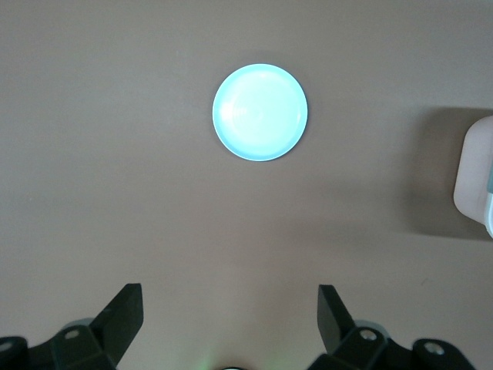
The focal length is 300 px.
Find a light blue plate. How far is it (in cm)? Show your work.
Position in the image: (259, 107)
Opposite edges: (259, 64), (259, 160)
Apparent size = 160 - 64 = 96 px
Physical size ≈ 18.6 cm
Distance from the camera = focal length * physical size / apparent size = 300 * 18.6 / 96 = 58.1 cm
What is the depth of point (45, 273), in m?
0.693
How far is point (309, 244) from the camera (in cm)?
63.6
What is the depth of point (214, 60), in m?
0.590
